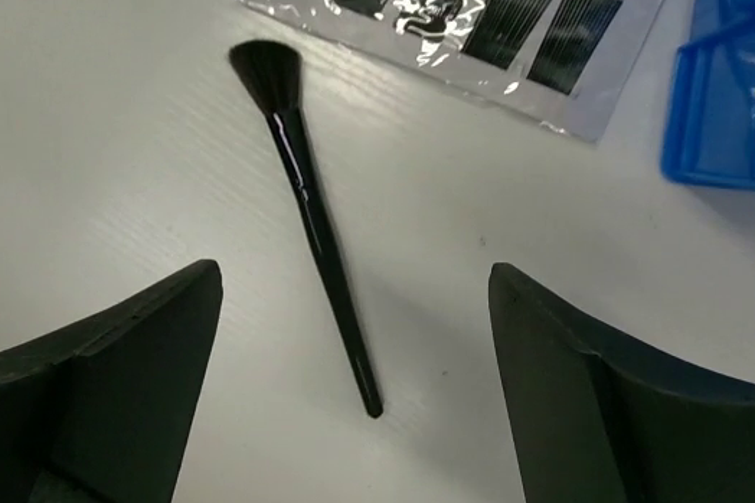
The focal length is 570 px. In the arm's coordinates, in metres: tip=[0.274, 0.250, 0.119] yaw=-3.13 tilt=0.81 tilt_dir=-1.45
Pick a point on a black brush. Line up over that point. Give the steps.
Black brush: pixel (267, 65)
Going straight down, the gripper lands at: (389, 229)
Offset right in the picture ≈ -0.051 m
Offset up in the picture ≈ 0.071 m
Picture right, in the arm's axes = (cos(yaw), sin(yaw)) = (cos(-3.13), sin(-3.13)) = (-1.000, -0.012)
Picture up, in the arm's axes = (-sin(yaw), cos(yaw)) = (0.012, -1.000)
Move = offset right × picture right + offset up × picture up = -0.051 × (-1.000, -0.012) + 0.071 × (0.012, -1.000) = (0.052, -0.070) m
New position = tip + move = (0.274, 0.250) + (0.052, -0.070) = (0.326, 0.180) m
Distance to move = √(0.052² + (-0.070)²) = 0.087 m
Lined up before the move (within 0.02 m)? 0.087 ≥ 0.02, so no
